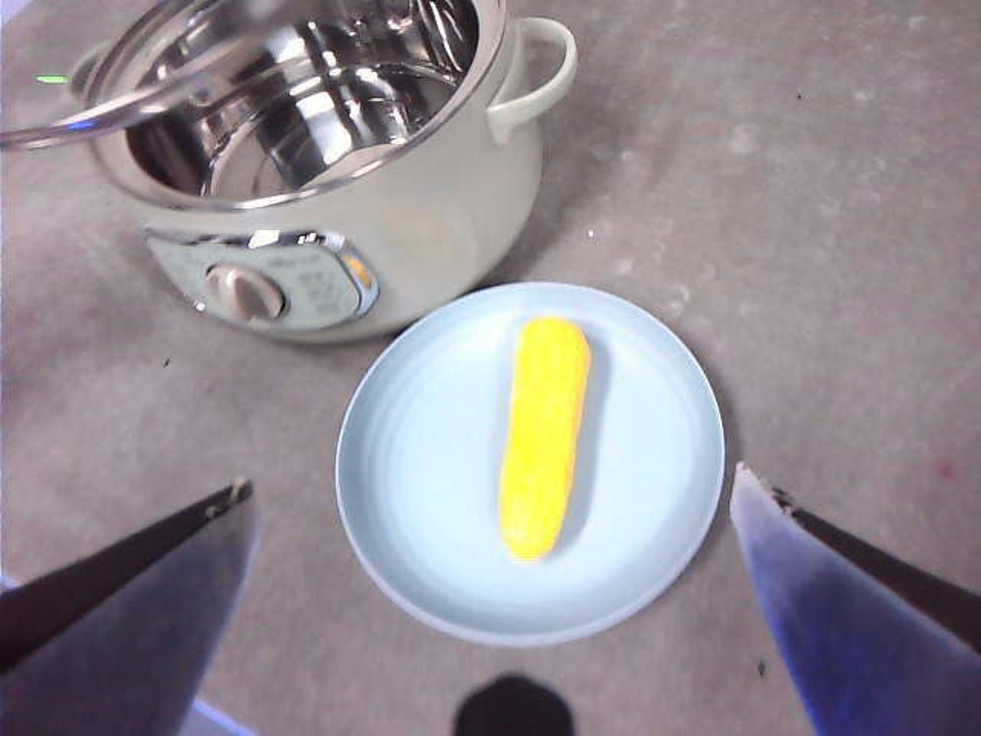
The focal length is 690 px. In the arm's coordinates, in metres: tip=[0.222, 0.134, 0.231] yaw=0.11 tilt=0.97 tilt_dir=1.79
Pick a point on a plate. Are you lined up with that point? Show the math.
Plate: pixel (414, 460)
Going straight down, the gripper lands at: (569, 693)
Offset right in the picture ≈ -0.080 m
Offset up in the picture ≈ 0.116 m
Picture right, in the arm's axes = (cos(yaw), sin(yaw)) = (cos(0.11), sin(0.11)) = (0.994, 0.110)
Picture up, in the arm's axes = (-sin(yaw), cos(yaw)) = (-0.110, 0.994)
Move = offset right × picture right + offset up × picture up = -0.080 × (0.994, 0.110) + 0.116 × (-0.110, 0.994) = (-0.092, 0.107) m
Target = tip + move = (0.222, 0.134) + (-0.092, 0.107) = (0.130, 0.241) m
Length of the move = √((-0.092)² + 0.107²) = 0.141 m
Lined up (within 0.02 m)? 0.141 ≥ 0.02, so no
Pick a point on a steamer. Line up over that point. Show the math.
Steamer: pixel (429, 215)
Going straight down, the gripper lands at: (569, 693)
Offset right in the picture ≈ -0.056 m
Offset up in the picture ≈ 0.208 m
Picture right, in the arm's axes = (cos(yaw), sin(yaw)) = (cos(0.11), sin(0.11)) = (0.994, 0.110)
Picture up, in the arm's axes = (-sin(yaw), cos(yaw)) = (-0.110, 0.994)
Move = offset right × picture right + offset up × picture up = -0.056 × (0.994, 0.110) + 0.208 × (-0.110, 0.994) = (-0.079, 0.201) m
Target = tip + move = (0.222, 0.134) + (-0.079, 0.201) = (0.143, 0.335) m
Length of the move = √((-0.079)² + 0.201²) = 0.216 m
Lined up to begin with (within 0.02 m)? 0.216 ≥ 0.02, so no
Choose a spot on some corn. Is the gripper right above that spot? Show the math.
Corn: pixel (544, 436)
Going straight down, the gripper lands at: (569, 693)
Offset right in the picture ≈ -0.004 m
Offset up in the picture ≈ 0.107 m
Picture right, in the arm's axes = (cos(yaw), sin(yaw)) = (cos(0.11), sin(0.11)) = (0.994, 0.110)
Picture up, in the arm's axes = (-sin(yaw), cos(yaw)) = (-0.110, 0.994)
Move = offset right × picture right + offset up × picture up = -0.004 × (0.994, 0.110) + 0.107 × (-0.110, 0.994) = (-0.016, 0.106) m
Target = tip + move = (0.222, 0.134) + (-0.016, 0.106) = (0.206, 0.240) m
Length of the move = √((-0.016)² + 0.106²) = 0.107 m
Lined up (within 0.02 m)? 0.107 ≥ 0.02, so no
